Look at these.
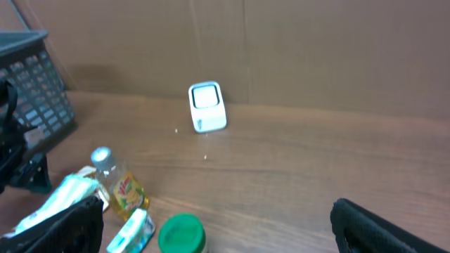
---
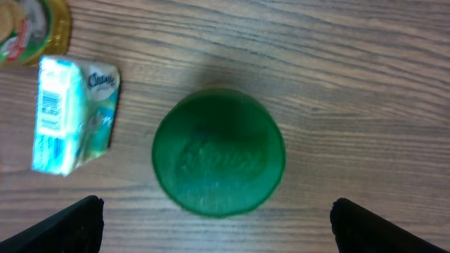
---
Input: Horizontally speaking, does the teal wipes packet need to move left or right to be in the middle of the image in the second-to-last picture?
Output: right
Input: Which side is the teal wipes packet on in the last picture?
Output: left
